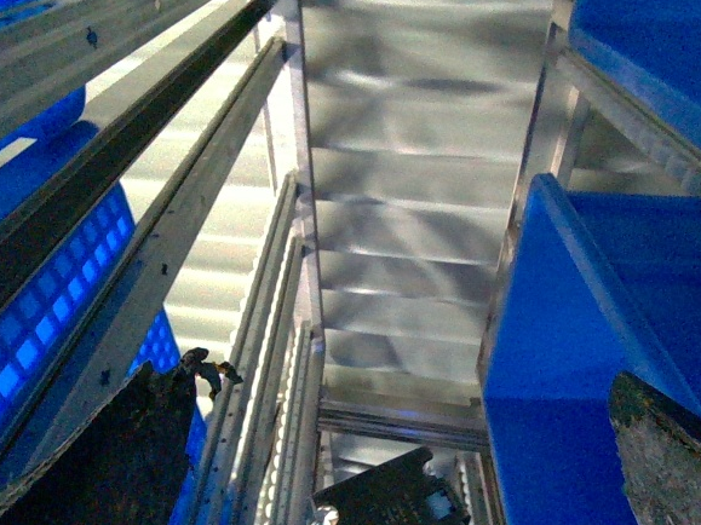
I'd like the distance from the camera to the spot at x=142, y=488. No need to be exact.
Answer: around 8 cm
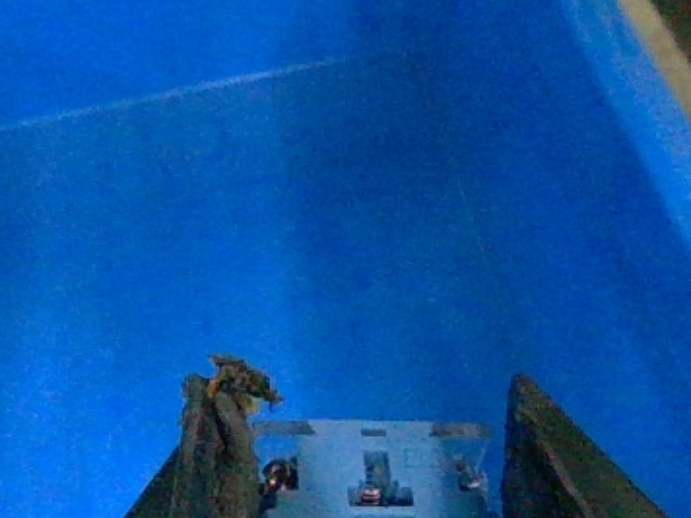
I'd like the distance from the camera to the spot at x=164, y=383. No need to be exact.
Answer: around 35 cm
